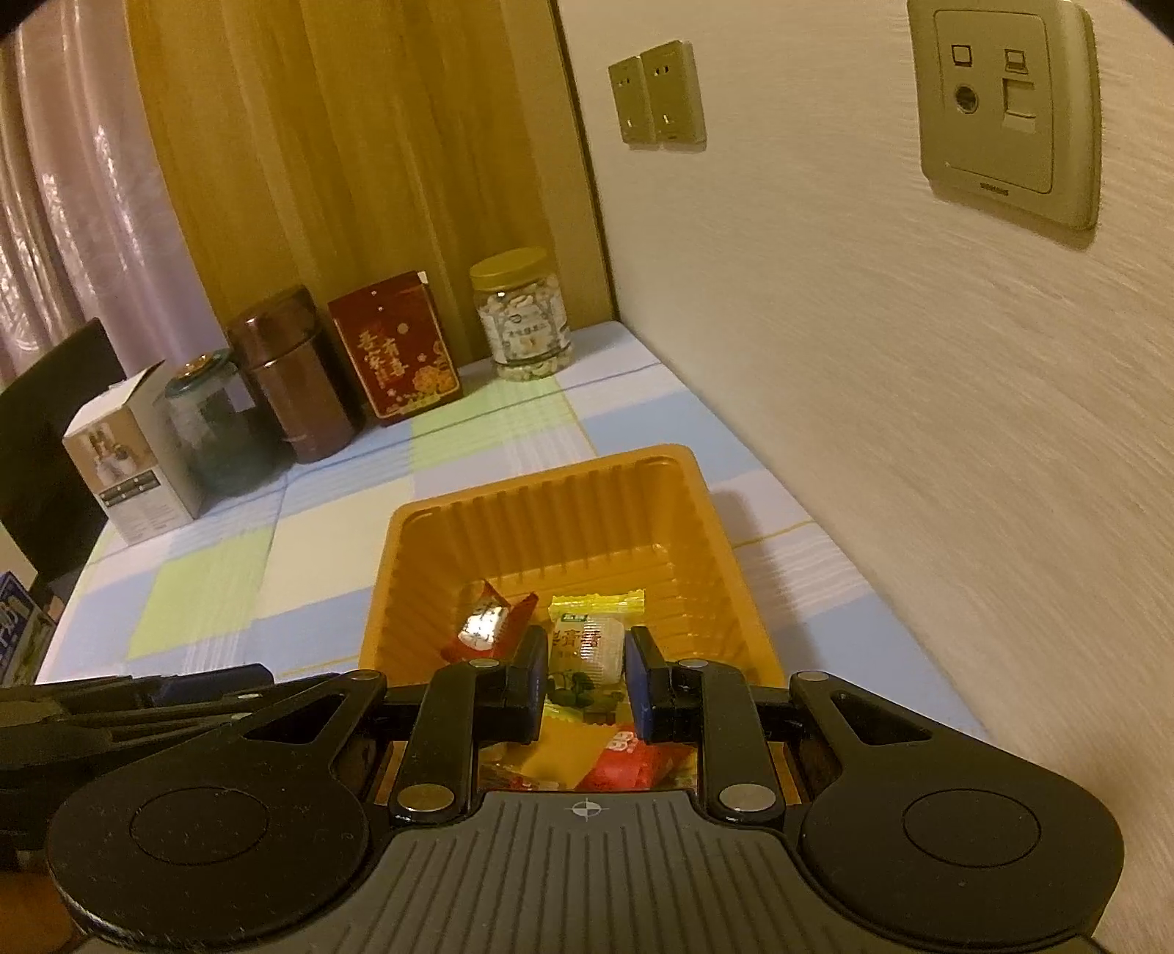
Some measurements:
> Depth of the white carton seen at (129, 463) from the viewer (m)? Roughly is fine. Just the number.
0.49
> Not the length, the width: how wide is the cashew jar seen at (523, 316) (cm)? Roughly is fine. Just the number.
9
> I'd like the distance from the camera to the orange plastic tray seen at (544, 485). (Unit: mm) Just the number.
366
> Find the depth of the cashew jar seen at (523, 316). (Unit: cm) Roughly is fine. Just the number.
57
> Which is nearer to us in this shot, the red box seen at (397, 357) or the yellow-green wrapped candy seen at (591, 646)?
yellow-green wrapped candy
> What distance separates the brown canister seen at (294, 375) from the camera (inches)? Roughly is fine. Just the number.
21
